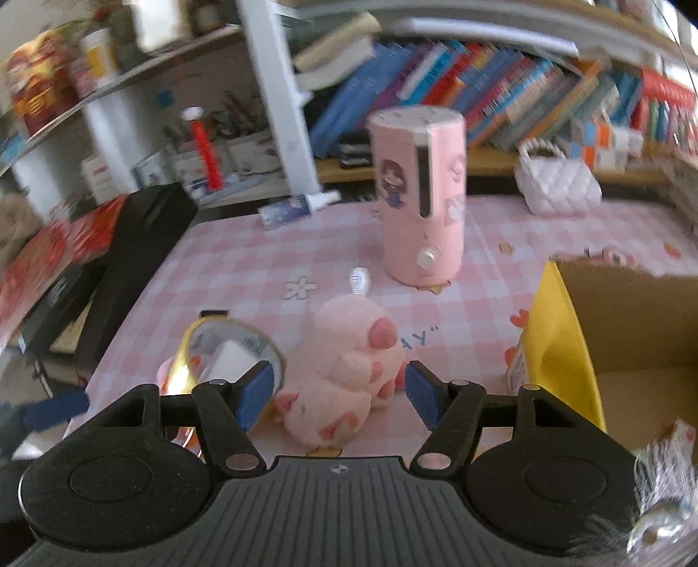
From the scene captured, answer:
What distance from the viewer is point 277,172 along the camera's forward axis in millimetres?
611

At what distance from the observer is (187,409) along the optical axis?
8.4cm

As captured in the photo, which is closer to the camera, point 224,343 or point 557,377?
point 557,377

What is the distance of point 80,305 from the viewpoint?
14.76 inches

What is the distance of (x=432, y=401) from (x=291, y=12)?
1.735 ft

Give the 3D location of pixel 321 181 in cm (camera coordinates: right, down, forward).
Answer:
(-2.3, -16.6, 48.2)

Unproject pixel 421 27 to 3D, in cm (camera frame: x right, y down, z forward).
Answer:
(11.4, -35.0, 32.1)

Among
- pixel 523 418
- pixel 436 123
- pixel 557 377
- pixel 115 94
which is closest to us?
pixel 523 418

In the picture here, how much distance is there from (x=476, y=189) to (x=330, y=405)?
0.415 m

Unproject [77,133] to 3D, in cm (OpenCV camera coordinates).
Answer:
(-80.3, -48.6, 68.4)

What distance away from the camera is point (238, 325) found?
25.2cm

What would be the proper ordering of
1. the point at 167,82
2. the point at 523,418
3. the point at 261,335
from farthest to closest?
the point at 167,82 > the point at 261,335 > the point at 523,418

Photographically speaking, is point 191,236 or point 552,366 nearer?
point 552,366

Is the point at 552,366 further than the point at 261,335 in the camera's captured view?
No

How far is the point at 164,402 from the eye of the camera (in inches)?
3.30

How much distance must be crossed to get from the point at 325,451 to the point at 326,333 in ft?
0.293

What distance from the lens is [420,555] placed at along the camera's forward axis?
33 mm

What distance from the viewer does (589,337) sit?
0.587 feet

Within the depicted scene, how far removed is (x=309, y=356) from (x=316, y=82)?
0.388 meters

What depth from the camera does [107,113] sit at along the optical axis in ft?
1.604

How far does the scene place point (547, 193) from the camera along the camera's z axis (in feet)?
1.141

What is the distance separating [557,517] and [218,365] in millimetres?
212

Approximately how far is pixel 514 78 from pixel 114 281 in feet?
2.213
